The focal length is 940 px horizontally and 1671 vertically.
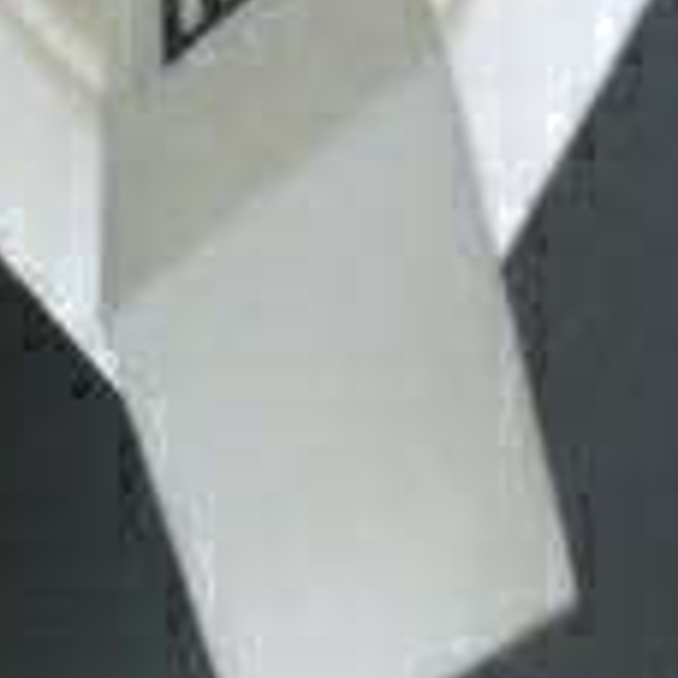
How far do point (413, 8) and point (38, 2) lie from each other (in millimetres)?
73

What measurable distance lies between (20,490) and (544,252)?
0.11 metres

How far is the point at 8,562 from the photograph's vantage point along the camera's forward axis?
20.3 centimetres

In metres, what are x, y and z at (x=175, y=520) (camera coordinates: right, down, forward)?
(-0.016, 0.010, 0.093)

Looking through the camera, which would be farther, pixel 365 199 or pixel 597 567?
pixel 597 567

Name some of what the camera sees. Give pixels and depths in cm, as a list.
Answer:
- leg [324,336]: 8.9 cm

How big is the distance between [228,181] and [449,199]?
0.02 m

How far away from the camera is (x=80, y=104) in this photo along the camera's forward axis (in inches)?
5.71

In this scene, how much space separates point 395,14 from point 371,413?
21mm

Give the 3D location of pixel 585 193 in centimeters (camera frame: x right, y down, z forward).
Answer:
(4.7, -1.6, 18.9)

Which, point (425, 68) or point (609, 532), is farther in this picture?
point (609, 532)

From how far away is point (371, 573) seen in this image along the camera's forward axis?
0.10 metres

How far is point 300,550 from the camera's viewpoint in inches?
3.73

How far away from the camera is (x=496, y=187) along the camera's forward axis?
6.07 inches

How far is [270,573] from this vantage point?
0.312ft

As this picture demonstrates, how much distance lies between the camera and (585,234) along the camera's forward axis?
0.628 feet

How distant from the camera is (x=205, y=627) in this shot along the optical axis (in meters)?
0.10
